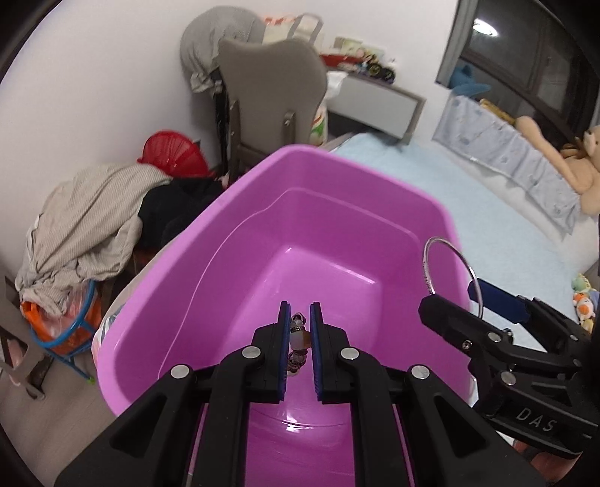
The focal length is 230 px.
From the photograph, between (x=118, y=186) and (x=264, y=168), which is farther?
(x=118, y=186)

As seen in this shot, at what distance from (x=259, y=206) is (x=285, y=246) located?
0.147 m

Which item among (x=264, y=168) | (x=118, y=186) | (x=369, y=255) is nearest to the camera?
(x=264, y=168)

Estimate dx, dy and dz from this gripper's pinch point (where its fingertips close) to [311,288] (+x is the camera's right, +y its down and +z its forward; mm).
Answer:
(19, 26, 238)

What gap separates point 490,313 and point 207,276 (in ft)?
1.908

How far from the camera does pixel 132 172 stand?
0.614m

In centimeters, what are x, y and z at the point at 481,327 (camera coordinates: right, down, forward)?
(8.3, 3.5, 7.6)

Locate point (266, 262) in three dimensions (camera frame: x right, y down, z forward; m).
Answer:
(-0.054, 0.019, 0.362)

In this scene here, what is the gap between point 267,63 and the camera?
0.522 metres

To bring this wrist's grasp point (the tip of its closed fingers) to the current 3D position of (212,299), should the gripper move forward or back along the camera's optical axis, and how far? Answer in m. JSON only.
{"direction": "forward", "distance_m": 0.094}

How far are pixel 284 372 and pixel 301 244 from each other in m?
0.333

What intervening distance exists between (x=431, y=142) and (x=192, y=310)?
1370mm

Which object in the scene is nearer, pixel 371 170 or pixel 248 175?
pixel 248 175

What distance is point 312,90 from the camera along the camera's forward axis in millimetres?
566

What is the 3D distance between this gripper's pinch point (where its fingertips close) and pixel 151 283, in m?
0.103

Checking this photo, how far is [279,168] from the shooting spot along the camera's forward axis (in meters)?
0.280

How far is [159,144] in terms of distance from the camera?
0.739 meters

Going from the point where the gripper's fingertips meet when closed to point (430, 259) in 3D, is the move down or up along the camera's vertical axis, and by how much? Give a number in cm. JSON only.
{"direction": "up", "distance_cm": 2.3}

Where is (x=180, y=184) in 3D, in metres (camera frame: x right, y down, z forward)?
(-0.418, -0.232, 0.704)

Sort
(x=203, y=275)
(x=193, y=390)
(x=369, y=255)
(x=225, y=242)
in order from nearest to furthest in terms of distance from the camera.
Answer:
(x=193, y=390) < (x=203, y=275) < (x=225, y=242) < (x=369, y=255)

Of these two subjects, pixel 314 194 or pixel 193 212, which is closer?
pixel 314 194

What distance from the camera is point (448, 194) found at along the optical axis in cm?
70.6

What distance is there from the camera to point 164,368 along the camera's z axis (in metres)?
0.154

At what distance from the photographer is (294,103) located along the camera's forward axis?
2.074 ft

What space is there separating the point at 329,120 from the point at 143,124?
34.08 inches

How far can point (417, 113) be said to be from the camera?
70.9 cm

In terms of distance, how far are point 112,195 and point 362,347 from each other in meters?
0.814
